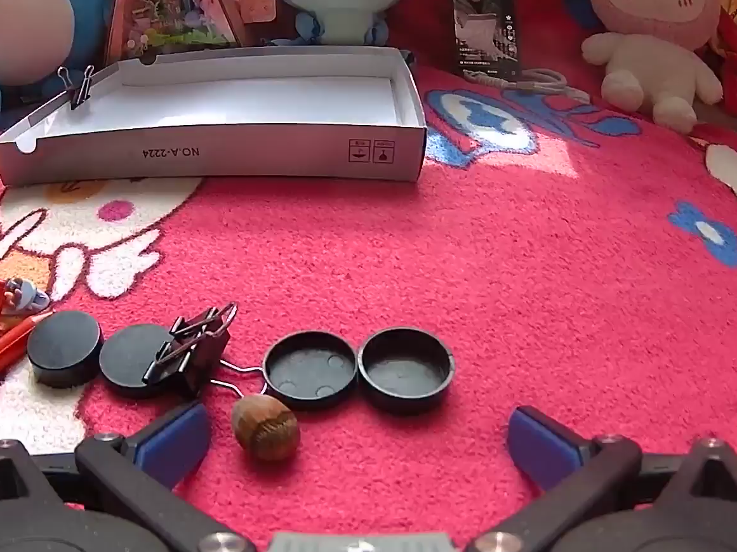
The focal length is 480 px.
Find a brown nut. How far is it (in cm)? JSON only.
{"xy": [265, 427], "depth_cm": 13.7}
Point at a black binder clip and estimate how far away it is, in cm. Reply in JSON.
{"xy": [83, 89], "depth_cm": 35.5}
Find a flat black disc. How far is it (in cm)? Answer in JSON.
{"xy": [134, 358], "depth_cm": 16.2}
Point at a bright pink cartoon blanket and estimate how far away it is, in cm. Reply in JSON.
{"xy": [495, 272], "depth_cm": 21.8}
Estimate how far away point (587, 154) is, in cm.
33.3
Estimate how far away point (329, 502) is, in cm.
13.2
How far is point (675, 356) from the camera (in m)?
0.176
